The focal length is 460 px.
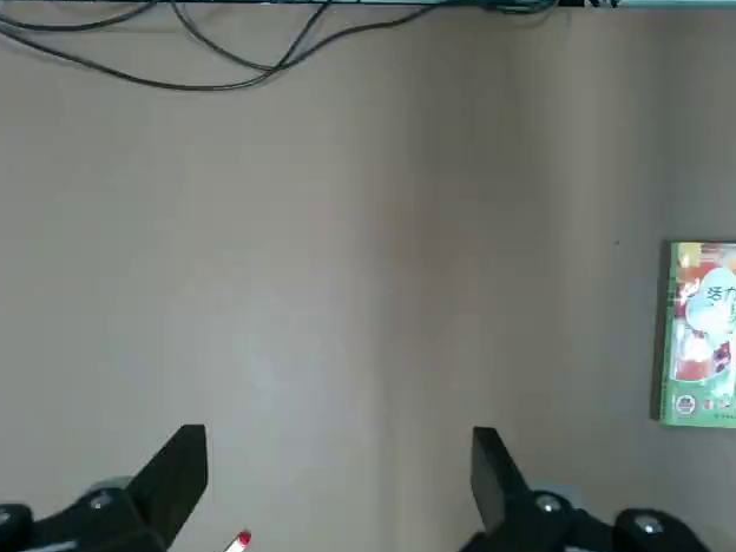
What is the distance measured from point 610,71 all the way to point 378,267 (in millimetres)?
386

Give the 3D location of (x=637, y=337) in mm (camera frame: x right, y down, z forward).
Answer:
(354, 81, 597)

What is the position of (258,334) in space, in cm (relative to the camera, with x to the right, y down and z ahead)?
(-13.7, 7.3, 57.2)

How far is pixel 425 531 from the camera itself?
23.30 inches

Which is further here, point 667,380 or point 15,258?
point 667,380

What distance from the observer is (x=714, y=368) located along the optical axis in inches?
23.27

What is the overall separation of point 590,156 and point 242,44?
456 millimetres

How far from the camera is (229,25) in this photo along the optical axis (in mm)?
556

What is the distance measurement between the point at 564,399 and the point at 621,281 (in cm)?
17.1

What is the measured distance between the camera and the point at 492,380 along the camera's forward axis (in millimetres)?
589

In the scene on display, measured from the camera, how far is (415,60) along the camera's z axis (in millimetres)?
569

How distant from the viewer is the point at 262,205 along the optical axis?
0.567m

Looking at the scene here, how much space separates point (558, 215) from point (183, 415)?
54.0cm

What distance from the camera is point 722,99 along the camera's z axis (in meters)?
0.590

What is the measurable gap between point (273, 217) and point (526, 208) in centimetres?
32.0

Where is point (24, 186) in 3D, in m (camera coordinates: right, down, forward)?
(-0.418, -0.108, 0.551)

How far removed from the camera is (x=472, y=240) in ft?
1.905

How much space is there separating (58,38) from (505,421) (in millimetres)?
727

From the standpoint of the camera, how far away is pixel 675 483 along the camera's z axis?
1.990ft
